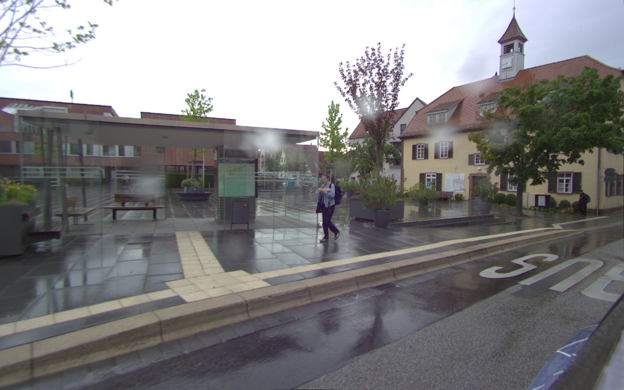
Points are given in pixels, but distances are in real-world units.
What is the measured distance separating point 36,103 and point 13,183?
62916 mm

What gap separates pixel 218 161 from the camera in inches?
397

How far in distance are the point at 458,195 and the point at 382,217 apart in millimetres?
22390

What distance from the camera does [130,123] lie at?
8243 millimetres

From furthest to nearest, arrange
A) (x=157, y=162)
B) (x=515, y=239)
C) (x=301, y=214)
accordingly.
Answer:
(x=157, y=162), (x=301, y=214), (x=515, y=239)

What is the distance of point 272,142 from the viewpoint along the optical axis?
1045cm

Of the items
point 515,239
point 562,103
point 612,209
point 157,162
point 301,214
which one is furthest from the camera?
point 157,162

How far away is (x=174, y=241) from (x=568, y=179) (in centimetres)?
3431

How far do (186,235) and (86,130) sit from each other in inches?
145

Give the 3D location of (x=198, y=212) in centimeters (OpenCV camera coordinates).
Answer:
(-704, 128, 2075)

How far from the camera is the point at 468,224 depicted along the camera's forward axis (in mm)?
13544

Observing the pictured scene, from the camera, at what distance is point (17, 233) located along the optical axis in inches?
222

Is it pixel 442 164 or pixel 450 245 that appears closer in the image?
pixel 450 245

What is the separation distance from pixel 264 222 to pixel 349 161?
2513 centimetres

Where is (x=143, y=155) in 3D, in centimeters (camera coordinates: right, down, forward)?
(-2159, -448, 4231)

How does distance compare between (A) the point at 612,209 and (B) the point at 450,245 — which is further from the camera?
(A) the point at 612,209

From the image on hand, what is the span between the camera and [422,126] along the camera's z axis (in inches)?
1372

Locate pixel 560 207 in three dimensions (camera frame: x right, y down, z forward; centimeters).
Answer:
(1897, 116, 2424)

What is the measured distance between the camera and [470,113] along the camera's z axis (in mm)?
31252

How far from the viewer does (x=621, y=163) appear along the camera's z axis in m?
24.2

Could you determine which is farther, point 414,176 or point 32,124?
point 414,176

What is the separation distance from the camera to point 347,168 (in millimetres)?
36363

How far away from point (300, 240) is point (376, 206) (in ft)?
13.2
